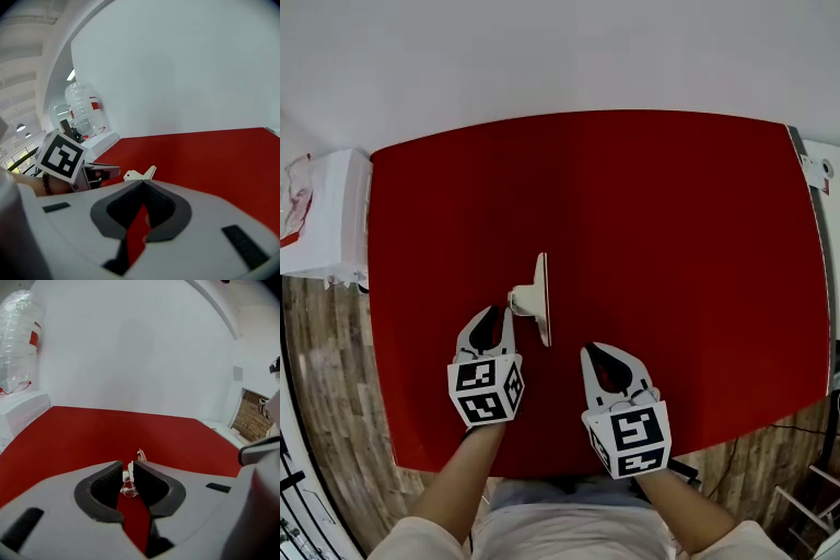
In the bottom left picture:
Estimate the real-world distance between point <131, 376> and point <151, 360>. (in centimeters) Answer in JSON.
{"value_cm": 16.0}
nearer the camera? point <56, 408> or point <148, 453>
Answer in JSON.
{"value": "point <148, 453>"}
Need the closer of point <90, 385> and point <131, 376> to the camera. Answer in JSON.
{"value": "point <90, 385>"}
